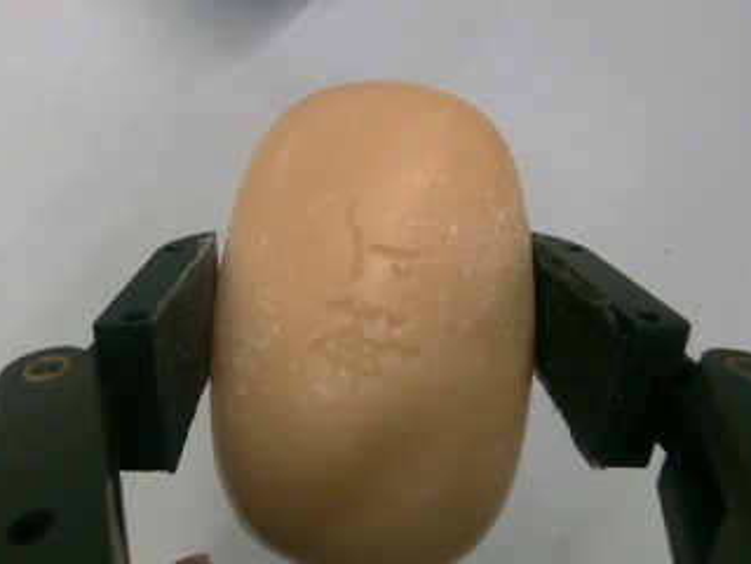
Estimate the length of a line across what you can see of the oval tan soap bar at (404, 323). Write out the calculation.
Actual span ≈ 5.7 cm
Endpoints: (217, 323), (531, 323)
Span in the image = 531 - 217 = 314 px
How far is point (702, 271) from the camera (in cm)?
18.5
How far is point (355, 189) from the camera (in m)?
0.087
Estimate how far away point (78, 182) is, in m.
0.197
